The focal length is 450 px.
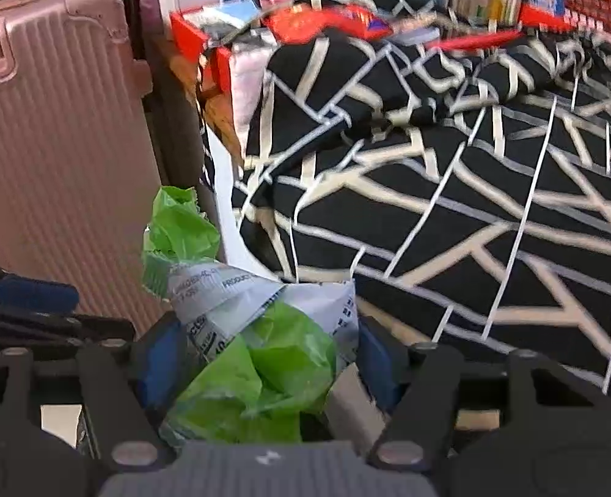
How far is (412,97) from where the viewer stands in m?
0.374

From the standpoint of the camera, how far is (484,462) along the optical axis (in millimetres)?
55

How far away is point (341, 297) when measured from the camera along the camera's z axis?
0.422 ft

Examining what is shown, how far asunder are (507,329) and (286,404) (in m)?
0.175

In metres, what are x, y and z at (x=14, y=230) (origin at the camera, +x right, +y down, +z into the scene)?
(-0.409, -0.018, 0.547)

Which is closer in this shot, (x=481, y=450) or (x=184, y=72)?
(x=481, y=450)

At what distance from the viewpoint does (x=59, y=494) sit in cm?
4.5

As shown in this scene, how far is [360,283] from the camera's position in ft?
0.899

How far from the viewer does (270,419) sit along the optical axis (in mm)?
111

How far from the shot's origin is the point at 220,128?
1.436 feet

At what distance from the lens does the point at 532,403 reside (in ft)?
0.222

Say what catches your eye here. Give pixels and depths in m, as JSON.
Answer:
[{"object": "black patterned bedspread", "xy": [519, 221], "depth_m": 0.301}]

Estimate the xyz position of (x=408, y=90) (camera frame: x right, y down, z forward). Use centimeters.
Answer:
(9.2, -13.6, 37.4)

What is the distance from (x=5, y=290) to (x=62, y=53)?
14.69 inches

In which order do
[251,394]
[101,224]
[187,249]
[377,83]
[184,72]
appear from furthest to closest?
1. [101,224]
2. [184,72]
3. [377,83]
4. [187,249]
5. [251,394]

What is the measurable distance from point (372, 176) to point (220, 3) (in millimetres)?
382

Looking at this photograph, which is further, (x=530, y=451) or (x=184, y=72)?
(x=184, y=72)

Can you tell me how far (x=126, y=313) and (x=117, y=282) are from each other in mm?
79
